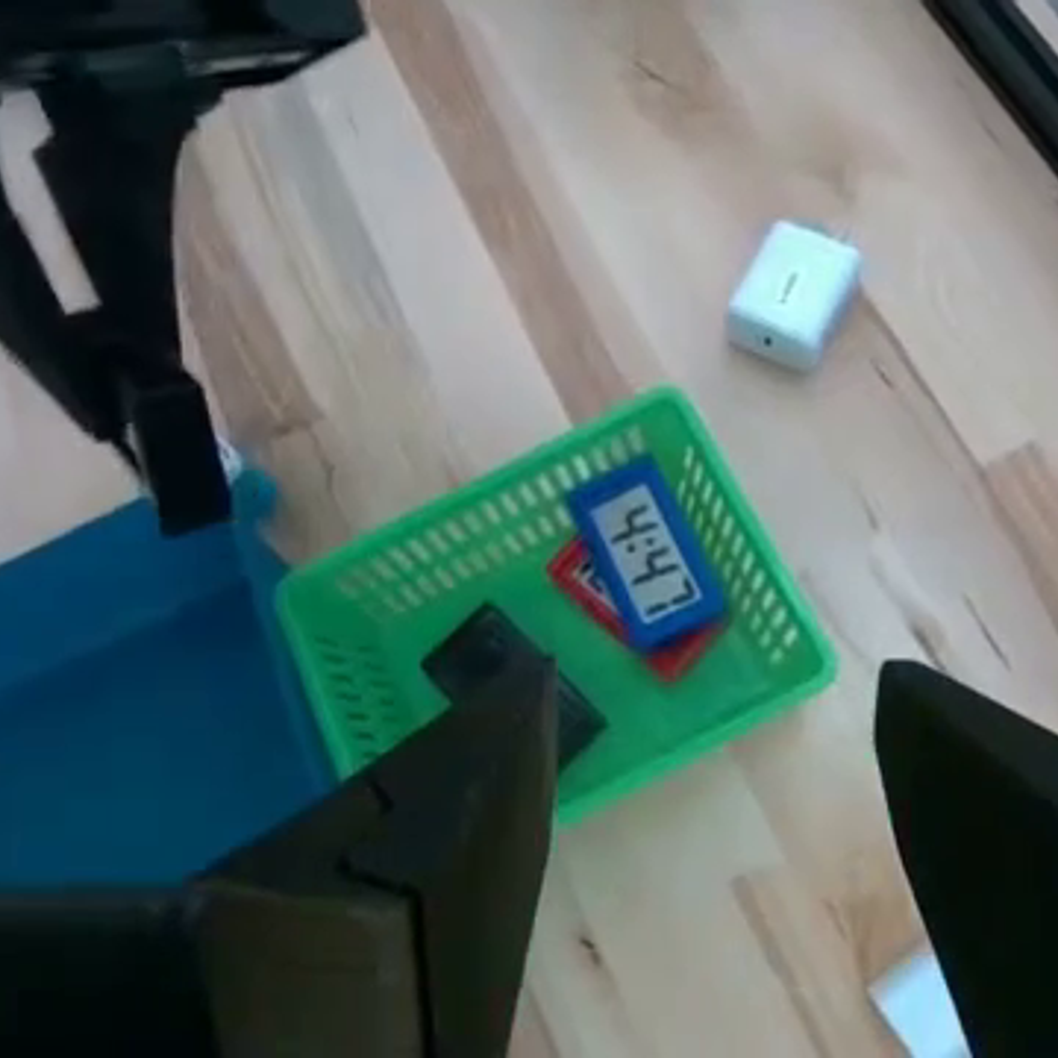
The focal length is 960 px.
need width of the white block at pixel x=794, y=292
I need it in meters.

0.038 m

How broad is the blue clock at pixel x=624, y=512? I need it in meters.

0.034 m

How far off is the small green tray from whoever took this picture? I need it in meters.

0.346 m

Could you estimate how far the white block at pixel x=794, y=292 is from the camera? I need it in meters.

0.362 m

